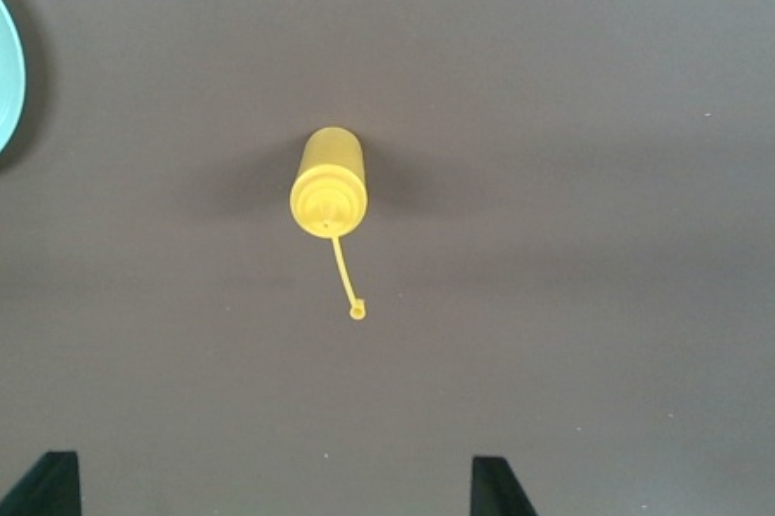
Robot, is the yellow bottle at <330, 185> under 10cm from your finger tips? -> no
